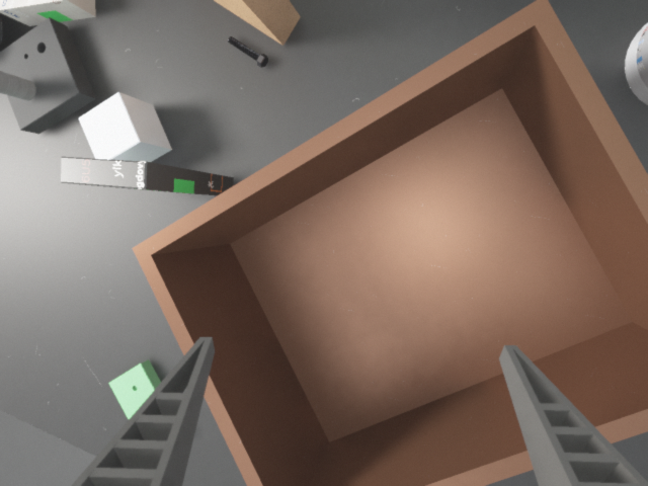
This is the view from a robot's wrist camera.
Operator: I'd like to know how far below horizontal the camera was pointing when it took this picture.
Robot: ~75°
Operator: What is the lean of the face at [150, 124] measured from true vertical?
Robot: ~0°
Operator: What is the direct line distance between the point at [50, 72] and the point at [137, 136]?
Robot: ~4.3 in
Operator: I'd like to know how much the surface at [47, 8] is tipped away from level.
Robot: ~89°
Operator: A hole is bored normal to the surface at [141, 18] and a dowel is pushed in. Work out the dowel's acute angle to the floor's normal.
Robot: ~0°
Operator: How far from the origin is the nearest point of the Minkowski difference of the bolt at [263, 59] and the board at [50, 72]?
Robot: ~4.8 in
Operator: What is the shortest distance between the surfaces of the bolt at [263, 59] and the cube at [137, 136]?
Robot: ~3.0 in
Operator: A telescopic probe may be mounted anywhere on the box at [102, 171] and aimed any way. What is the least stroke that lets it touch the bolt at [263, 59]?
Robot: ~3.1 in
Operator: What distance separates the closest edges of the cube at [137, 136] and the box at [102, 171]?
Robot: ~0.6 in
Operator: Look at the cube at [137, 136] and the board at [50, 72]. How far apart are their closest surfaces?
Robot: ~1.2 in
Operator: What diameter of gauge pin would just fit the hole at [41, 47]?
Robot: ~0.3 in
